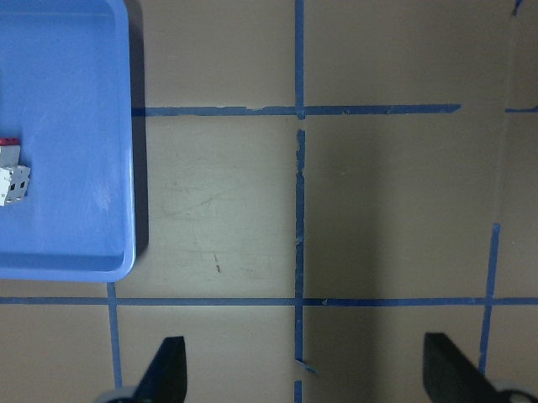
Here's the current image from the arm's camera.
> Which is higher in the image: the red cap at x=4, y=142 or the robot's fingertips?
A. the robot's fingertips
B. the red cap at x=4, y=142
B. the red cap at x=4, y=142
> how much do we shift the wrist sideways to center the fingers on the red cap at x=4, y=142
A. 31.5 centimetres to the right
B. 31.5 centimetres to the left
B. 31.5 centimetres to the left
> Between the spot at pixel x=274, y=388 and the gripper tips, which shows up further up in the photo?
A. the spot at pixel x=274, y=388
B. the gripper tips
B. the gripper tips
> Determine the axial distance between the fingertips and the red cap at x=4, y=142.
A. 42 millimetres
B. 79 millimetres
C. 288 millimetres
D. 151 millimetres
C. 288 millimetres
